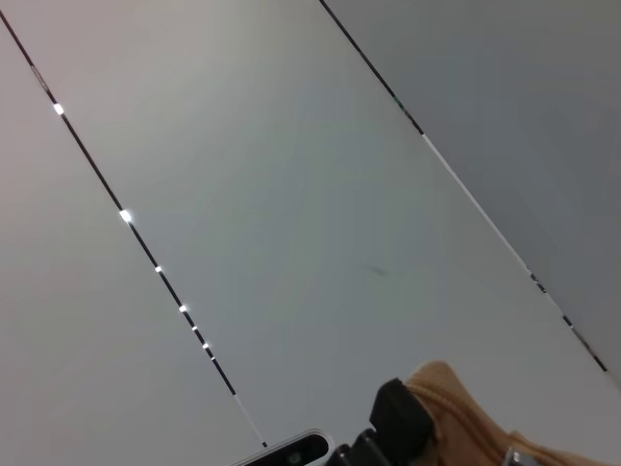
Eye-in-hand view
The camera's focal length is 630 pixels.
distance camera the surface at (117, 353)
30.1 inches.
What's the spatial distance between the surface at (81, 118) and the surface at (95, 22)?
5.8 inches.
Check whether the distance from the camera to the surface at (294, 138) is below 50 inches.
Yes.
